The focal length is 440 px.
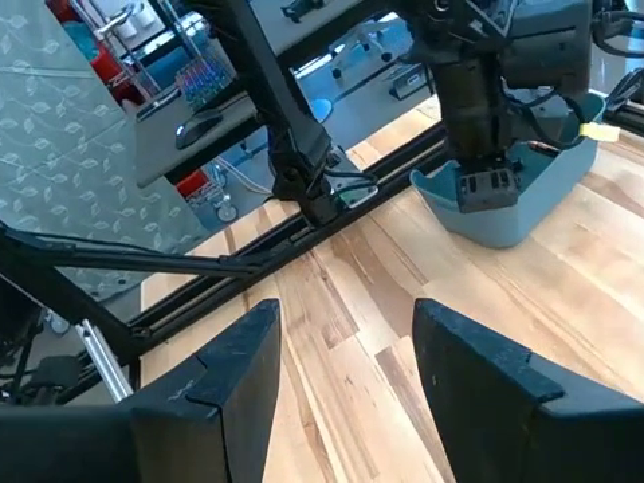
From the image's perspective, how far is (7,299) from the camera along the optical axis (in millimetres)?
2409

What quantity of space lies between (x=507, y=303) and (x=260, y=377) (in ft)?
1.402

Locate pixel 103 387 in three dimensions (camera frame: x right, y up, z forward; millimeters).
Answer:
(-326, -217, 641)

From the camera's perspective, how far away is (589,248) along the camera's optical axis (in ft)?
1.491

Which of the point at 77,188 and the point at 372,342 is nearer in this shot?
the point at 372,342

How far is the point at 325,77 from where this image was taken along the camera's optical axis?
3.237 meters

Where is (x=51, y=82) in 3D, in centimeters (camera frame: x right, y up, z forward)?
(-114.4, 67.2, 180.7)

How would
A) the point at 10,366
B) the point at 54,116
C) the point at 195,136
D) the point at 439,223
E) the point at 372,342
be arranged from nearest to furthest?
the point at 372,342, the point at 439,223, the point at 195,136, the point at 54,116, the point at 10,366

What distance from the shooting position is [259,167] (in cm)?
263.3

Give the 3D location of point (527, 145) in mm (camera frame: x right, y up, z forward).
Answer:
(275, 128, 589)

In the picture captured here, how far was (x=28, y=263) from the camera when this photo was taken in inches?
20.72

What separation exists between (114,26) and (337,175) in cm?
193.9

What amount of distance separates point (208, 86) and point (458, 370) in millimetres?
1179

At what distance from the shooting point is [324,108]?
2.873m

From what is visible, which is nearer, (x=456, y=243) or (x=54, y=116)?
(x=456, y=243)

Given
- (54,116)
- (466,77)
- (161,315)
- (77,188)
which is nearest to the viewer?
(466,77)

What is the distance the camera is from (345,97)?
9.418 ft

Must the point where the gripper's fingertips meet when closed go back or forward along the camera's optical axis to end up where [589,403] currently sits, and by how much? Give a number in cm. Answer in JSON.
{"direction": "back", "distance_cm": 5.0}

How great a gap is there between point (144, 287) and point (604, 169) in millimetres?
712

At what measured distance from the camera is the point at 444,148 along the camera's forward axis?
658 millimetres

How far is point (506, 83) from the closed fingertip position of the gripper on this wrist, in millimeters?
350

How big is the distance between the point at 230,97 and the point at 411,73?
1862 mm

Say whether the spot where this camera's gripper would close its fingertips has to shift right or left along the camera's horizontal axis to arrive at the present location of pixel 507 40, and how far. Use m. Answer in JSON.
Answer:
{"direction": "right", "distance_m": 0.142}

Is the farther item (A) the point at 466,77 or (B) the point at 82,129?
(B) the point at 82,129

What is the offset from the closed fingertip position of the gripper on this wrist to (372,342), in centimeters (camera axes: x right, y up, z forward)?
(4.8, -9.5, 38.4)

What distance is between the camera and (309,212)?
0.640 m

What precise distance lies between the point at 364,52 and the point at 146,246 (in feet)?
6.762
